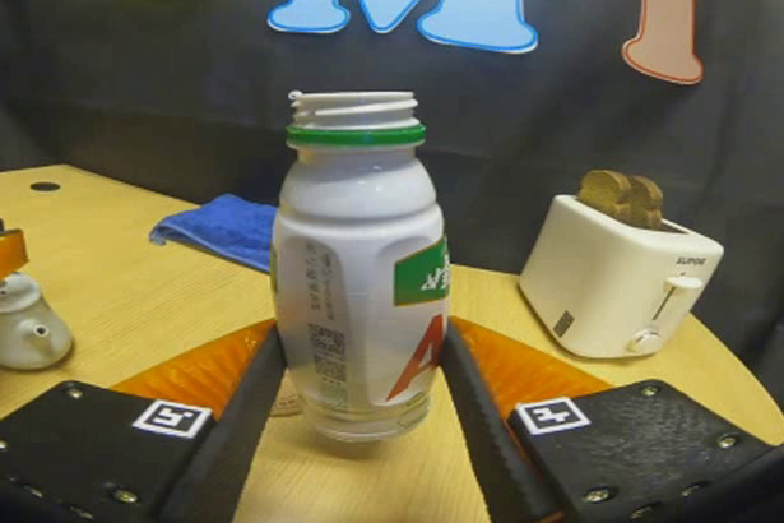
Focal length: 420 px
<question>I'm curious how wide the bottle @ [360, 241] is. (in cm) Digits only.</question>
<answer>5.1</answer>
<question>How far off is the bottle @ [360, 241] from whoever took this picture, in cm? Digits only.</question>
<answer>10.5</answer>
